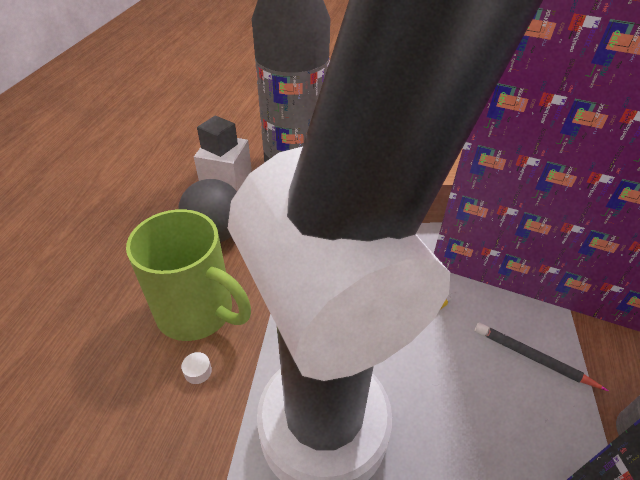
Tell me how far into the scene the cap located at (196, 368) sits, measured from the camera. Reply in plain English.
It's about 15.1 inches away.
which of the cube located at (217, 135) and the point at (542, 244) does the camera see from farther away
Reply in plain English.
The cube located at (217, 135) is farther.
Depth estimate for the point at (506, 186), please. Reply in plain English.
Its depth is about 15.1 inches.
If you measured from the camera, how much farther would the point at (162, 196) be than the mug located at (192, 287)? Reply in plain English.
7.2 inches, approximately.
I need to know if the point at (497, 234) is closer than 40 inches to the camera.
yep
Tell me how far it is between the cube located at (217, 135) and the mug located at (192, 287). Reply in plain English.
8.0 inches or so.
